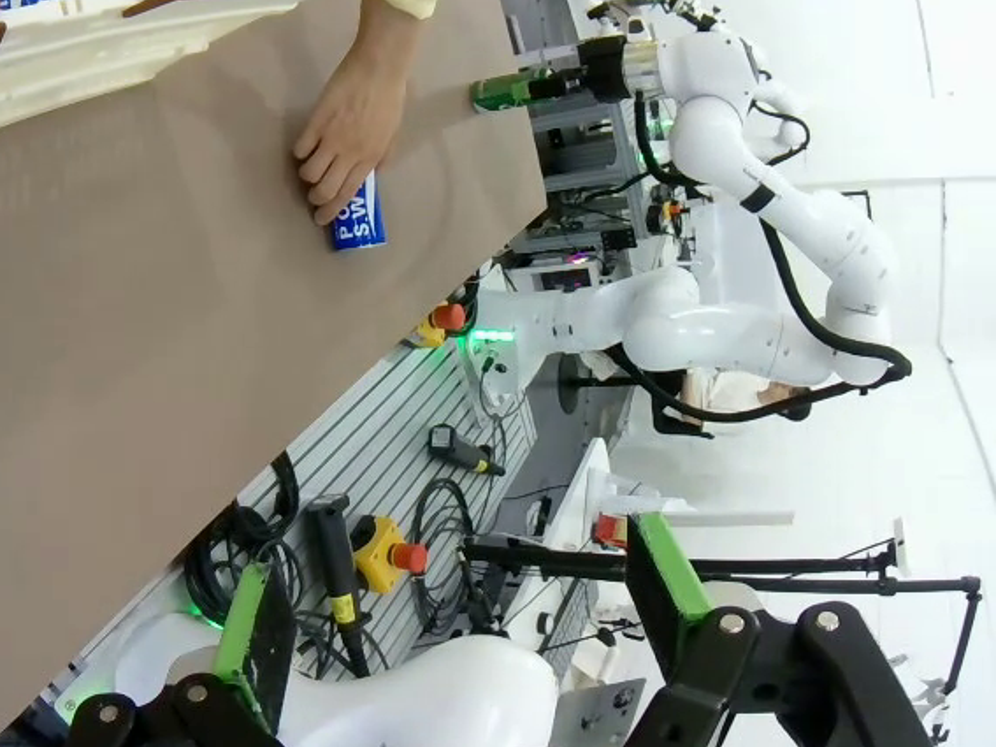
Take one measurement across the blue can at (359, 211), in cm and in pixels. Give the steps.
Physical span ≈ 4.4 cm
Opposite edges: (339, 214), (380, 208)
Span in the image = √((380 − 339)² + (214 − 208)²) = 41 px
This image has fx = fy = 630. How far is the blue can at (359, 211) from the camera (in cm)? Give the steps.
Depth = focal length × physical span / span in the image = 630 × 4.4 / 41 = 67.6 cm
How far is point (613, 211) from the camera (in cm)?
296.3
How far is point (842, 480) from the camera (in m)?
2.982
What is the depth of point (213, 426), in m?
0.512
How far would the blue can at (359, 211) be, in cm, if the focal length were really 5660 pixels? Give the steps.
Depth = focal length × physical span / span in the image = 5660 × 4.4 / 41 = 607.4 cm
